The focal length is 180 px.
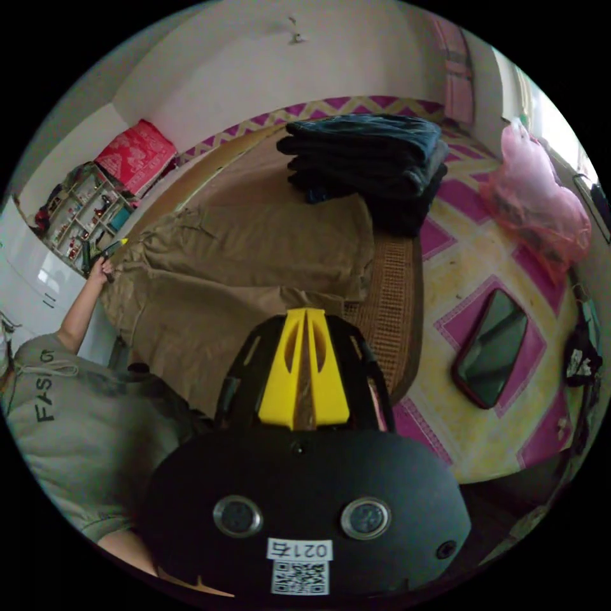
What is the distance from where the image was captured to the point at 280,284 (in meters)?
0.318

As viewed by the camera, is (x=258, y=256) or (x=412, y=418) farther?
(x=258, y=256)

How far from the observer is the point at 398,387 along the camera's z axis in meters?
0.201

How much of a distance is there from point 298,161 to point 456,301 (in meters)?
0.443

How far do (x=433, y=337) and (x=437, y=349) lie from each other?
18mm

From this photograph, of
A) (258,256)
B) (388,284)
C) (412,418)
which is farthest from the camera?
(258,256)

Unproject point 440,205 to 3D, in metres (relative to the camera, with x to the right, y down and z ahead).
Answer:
(0.313, -0.246, 0.312)

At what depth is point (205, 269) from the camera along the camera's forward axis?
390 millimetres

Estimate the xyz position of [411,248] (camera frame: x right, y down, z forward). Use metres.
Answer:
(0.186, -0.110, 0.282)

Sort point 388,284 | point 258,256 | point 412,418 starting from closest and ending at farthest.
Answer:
1. point 412,418
2. point 388,284
3. point 258,256

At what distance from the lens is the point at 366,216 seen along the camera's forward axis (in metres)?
0.301

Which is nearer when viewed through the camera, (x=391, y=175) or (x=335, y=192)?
(x=391, y=175)

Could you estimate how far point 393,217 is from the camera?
27.5cm

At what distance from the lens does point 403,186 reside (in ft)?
0.696

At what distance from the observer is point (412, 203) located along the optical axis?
0.795 ft

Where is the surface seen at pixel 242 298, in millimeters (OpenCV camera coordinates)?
(-107, -19, 288)

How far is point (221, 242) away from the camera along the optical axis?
1.370 ft

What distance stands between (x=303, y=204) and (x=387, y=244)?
22.8 cm

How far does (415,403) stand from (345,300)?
0.178 m

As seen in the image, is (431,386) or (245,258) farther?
(245,258)

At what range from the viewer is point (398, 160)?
0.646ft

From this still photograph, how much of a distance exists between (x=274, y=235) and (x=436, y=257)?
33.0cm

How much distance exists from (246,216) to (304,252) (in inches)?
9.53
